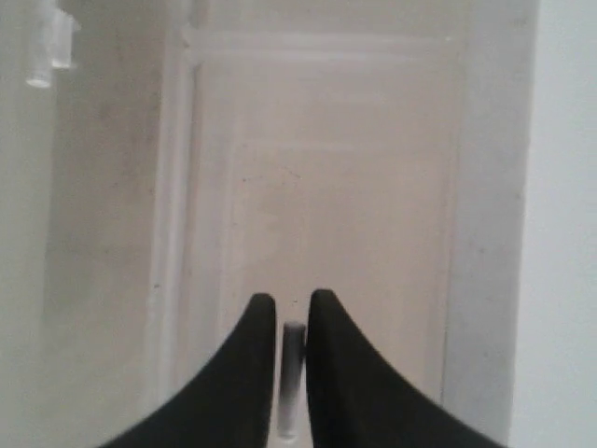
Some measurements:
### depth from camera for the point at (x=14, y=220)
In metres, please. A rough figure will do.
0.13m

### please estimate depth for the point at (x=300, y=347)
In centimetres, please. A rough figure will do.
11cm

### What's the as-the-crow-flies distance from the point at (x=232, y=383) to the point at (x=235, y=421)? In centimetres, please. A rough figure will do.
1cm

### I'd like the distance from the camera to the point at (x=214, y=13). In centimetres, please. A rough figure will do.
12cm

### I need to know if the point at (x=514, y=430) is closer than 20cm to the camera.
yes

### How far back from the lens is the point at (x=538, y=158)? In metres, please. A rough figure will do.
0.12m

